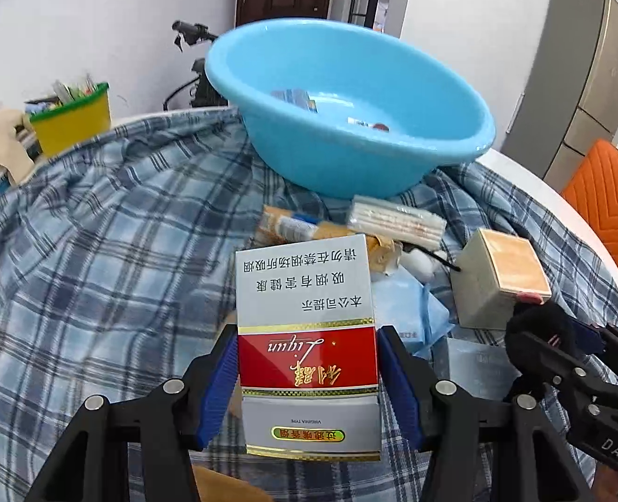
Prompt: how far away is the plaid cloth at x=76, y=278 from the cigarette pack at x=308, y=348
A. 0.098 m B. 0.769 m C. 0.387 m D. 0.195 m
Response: D

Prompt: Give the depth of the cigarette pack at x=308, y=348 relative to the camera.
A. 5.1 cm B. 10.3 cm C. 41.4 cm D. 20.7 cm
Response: B

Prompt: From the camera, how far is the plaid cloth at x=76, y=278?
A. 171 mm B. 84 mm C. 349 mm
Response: A

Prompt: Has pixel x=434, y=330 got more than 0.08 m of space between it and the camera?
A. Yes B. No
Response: A

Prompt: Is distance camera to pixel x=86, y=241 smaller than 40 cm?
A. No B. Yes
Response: B

